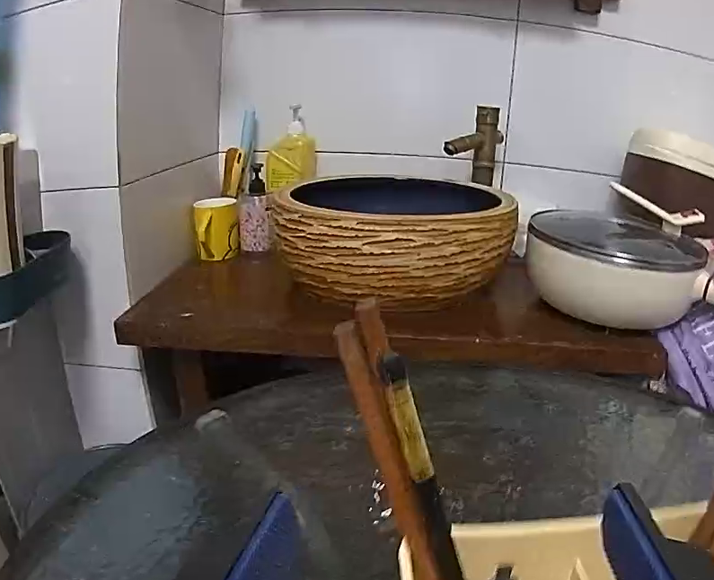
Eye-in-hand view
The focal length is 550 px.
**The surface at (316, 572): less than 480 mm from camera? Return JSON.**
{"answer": true}

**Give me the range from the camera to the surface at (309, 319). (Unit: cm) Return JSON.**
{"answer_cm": 75.7}

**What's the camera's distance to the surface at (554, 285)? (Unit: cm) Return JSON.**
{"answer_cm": 73.7}

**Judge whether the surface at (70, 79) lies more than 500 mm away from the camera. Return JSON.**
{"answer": true}

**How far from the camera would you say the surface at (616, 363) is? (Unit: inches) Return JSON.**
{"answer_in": 26.5}

